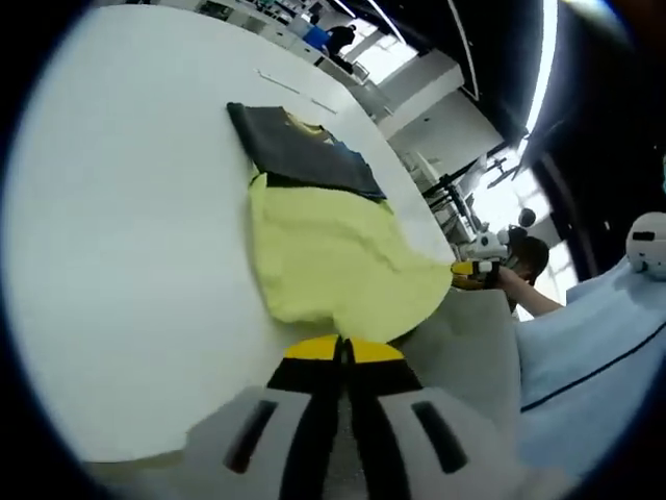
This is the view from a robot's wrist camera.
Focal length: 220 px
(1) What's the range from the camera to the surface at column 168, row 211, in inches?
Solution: 5.4 inches
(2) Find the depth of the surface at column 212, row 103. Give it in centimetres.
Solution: 22.9 centimetres
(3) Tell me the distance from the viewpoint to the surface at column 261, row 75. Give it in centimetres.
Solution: 38.2 centimetres
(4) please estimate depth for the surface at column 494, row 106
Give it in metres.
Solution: 2.989 metres
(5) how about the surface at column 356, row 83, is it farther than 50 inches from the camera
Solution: yes
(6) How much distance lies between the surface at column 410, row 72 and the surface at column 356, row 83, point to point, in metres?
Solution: 1.869 metres
